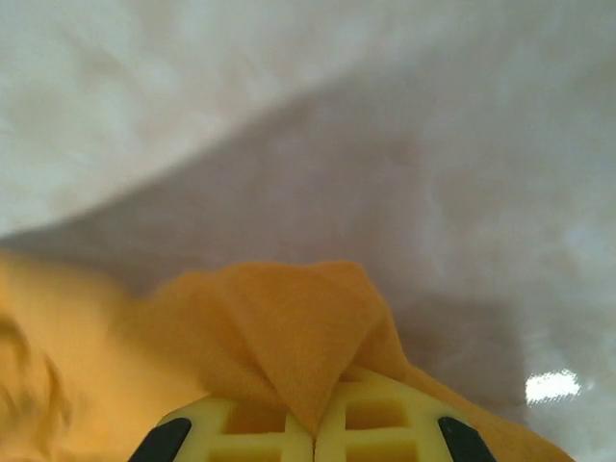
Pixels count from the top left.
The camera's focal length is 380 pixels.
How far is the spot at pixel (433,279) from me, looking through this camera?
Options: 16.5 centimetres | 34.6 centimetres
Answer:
16.5 centimetres
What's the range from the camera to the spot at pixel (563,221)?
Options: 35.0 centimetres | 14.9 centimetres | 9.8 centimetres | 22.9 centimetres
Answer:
14.9 centimetres
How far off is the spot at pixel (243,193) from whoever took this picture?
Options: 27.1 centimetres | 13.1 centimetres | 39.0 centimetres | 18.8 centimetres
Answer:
18.8 centimetres
